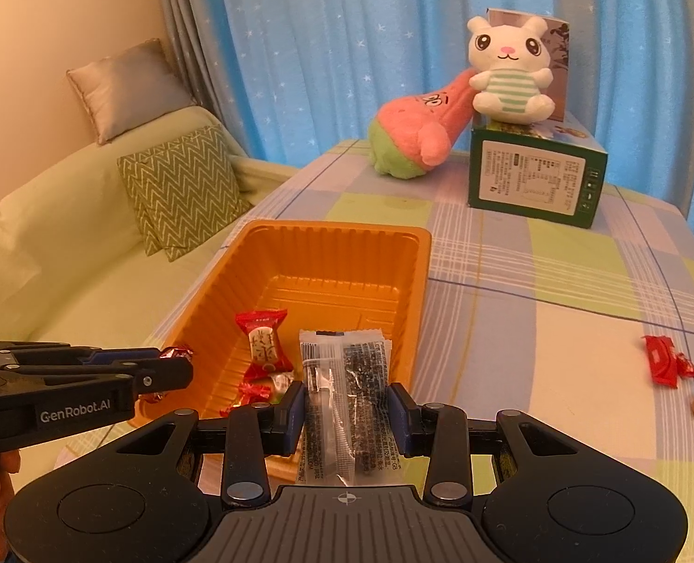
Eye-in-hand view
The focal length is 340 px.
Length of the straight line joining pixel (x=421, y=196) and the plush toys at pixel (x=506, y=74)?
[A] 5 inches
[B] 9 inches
[B]
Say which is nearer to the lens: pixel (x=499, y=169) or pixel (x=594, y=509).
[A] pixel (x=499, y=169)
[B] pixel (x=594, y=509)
[B]
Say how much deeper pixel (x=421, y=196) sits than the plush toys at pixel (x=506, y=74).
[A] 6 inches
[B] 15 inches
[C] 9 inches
[A]
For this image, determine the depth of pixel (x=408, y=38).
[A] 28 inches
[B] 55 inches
[A]
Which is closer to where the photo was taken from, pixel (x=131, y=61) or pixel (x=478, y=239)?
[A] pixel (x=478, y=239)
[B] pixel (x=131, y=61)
[A]
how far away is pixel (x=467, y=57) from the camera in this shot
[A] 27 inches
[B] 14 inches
[A]
